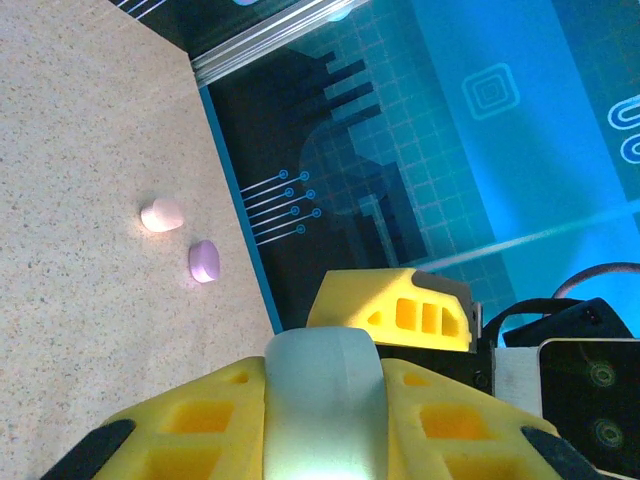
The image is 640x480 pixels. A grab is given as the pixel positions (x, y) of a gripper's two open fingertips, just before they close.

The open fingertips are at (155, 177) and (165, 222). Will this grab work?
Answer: No

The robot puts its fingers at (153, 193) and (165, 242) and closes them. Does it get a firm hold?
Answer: Yes

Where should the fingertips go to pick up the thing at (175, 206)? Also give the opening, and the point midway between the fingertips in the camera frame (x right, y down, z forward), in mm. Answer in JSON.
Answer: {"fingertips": [[149, 195], [165, 240]], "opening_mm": 60, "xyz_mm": [-207, -27, 495]}

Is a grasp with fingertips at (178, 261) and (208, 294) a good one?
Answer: No

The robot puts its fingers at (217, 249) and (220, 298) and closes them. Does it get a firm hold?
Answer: No

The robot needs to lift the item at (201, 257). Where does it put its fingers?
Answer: [[199, 236], [200, 292]]

